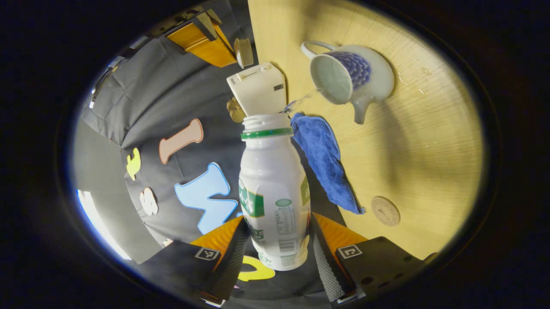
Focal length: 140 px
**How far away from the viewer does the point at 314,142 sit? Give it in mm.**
The depth is 387 mm.

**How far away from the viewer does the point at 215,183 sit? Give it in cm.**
I'd say 52.3 cm.

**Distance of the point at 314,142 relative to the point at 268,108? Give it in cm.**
About 21.1 cm apart.

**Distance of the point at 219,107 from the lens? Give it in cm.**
The camera is 46.2 cm from the point at 219,107.

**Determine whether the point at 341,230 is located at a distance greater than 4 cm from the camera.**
yes

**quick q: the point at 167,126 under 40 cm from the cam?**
no

